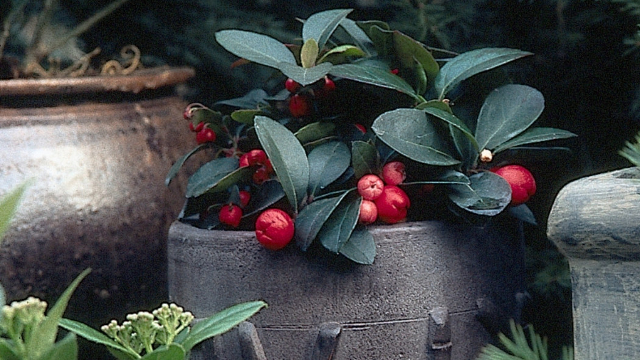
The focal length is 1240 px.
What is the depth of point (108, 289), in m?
0.47
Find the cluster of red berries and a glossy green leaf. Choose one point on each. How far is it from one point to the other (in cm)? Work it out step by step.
Cluster of red berries: at (383, 195), depth ≈ 38.3 cm
Glossy green leaf: at (472, 66), depth ≈ 39.7 cm
Difference across the image ≈ 5.0 cm
Depth difference = 39.7 - 38.3 = 1.4 cm
Total distance = √(difference across the image² + depth difference²) = √(5.0² + 1.4²) = 5.2 cm
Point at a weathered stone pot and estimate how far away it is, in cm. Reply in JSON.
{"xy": [352, 296], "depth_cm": 37.9}
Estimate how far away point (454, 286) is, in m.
0.39
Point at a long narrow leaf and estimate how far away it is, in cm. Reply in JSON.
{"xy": [220, 322], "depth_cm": 34.6}
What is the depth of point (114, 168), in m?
0.47
